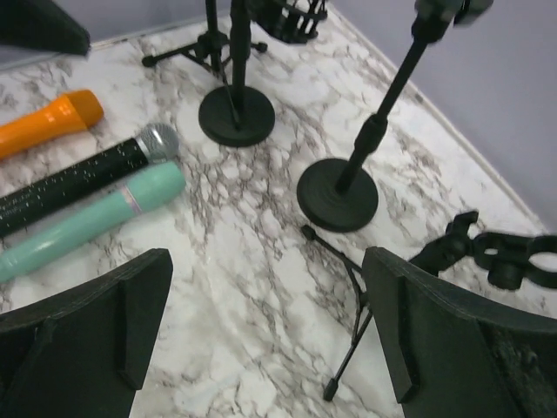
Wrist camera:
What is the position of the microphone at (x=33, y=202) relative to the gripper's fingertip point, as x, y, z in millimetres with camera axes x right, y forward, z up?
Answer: -266, 223, 29
